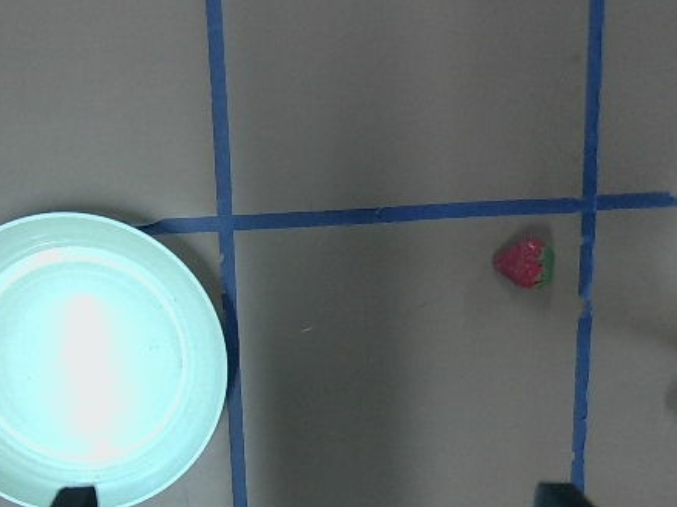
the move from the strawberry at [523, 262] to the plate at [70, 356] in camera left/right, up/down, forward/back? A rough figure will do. left 290 mm, down 60 mm, forward 24 mm
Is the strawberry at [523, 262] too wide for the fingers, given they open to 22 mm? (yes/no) yes
